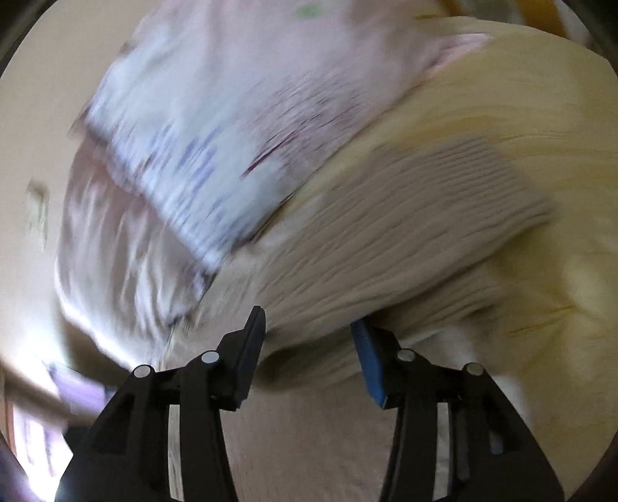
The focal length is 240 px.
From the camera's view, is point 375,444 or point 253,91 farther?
point 253,91

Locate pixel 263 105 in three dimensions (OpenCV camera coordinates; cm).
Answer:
(-4.3, -13.6, 19.1)

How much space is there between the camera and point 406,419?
4.8 centimetres

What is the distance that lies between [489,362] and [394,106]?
23.6 centimetres

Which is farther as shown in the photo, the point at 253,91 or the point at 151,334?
the point at 151,334

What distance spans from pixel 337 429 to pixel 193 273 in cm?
29.9

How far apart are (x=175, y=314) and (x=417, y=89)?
475 millimetres

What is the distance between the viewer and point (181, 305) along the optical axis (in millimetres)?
347

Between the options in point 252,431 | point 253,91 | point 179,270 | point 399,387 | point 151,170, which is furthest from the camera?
point 179,270

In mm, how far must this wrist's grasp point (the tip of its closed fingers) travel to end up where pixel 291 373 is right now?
45

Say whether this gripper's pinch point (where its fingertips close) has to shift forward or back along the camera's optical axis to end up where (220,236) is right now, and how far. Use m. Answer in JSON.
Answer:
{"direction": "forward", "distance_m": 0.143}

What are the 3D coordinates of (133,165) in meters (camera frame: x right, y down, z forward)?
(-0.245, -0.120, 0.251)

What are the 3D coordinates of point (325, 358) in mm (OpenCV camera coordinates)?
(10, 65, 133)

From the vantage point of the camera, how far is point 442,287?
0.098m

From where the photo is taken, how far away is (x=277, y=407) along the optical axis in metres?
0.153

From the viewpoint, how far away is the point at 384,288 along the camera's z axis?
3.93 inches

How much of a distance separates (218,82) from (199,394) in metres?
0.247

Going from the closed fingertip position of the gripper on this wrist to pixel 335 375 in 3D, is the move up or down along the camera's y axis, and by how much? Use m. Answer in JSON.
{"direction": "down", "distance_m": 0.040}

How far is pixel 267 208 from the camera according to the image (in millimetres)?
261

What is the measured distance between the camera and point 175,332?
38.3cm

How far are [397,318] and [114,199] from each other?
0.399 m

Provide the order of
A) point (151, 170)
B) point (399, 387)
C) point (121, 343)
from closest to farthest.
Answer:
point (399, 387) < point (151, 170) < point (121, 343)

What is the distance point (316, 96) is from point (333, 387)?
23.5 centimetres

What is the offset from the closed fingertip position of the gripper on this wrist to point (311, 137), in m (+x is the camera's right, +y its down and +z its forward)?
(0.002, -0.146, 0.082)

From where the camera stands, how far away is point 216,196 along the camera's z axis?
0.244 metres

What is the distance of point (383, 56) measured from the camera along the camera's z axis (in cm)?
16.5

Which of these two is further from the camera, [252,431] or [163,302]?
[163,302]
